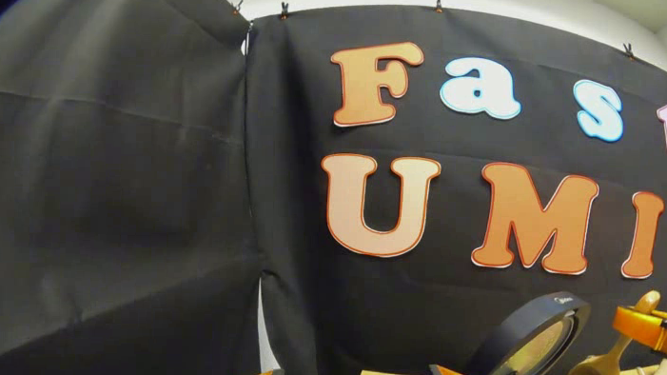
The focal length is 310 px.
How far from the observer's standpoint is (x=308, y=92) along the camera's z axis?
35.81 inches

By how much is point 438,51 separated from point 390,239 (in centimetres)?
66.4

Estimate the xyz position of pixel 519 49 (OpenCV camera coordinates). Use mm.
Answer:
(563, -533, 739)

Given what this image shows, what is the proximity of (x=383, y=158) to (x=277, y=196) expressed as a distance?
345 millimetres

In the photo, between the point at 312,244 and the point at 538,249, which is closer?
the point at 538,249

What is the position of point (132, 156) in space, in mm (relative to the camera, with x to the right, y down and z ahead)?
(-381, -87, 489)

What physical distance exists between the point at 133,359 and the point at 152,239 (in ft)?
0.868

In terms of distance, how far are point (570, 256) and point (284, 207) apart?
0.866m

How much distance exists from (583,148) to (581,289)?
472mm

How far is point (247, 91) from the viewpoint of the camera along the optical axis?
0.944 meters

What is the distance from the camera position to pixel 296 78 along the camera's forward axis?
932 mm

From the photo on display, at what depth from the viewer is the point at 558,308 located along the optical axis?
262mm

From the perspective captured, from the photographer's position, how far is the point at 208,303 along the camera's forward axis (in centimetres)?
63.4

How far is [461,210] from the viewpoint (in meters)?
0.748

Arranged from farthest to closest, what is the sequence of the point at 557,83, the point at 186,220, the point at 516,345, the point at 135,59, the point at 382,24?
the point at 382,24 > the point at 557,83 > the point at 186,220 > the point at 135,59 > the point at 516,345

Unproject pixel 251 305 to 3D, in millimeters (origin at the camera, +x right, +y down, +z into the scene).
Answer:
(-259, 404, 843)

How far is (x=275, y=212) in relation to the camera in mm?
919

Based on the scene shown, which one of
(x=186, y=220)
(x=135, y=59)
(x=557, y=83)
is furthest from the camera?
(x=557, y=83)

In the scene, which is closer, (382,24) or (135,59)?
(135,59)

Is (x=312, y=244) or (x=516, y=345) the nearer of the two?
(x=516, y=345)

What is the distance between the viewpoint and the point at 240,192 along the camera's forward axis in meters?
0.873

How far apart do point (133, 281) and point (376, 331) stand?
2.301ft

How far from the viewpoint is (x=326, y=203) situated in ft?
2.922
